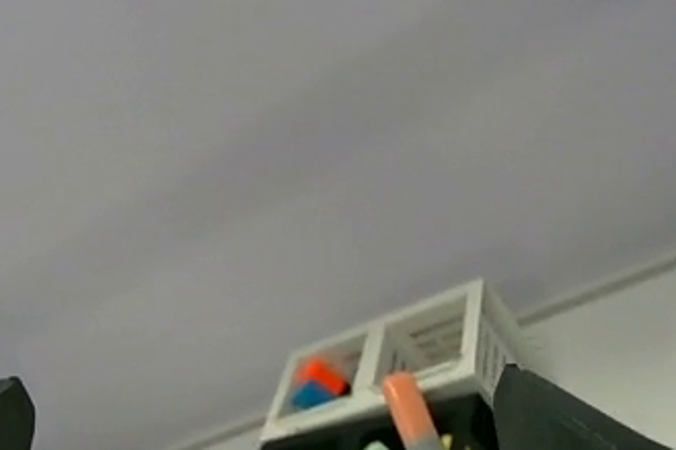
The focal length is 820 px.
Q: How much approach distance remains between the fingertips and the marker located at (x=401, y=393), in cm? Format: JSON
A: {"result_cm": 19.4}
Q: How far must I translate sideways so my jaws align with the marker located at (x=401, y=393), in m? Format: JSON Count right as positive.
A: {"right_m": 0.076}
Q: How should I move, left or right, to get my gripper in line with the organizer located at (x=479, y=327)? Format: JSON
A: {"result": "right"}
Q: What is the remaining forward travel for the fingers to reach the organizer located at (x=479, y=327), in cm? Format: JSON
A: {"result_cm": 26.0}
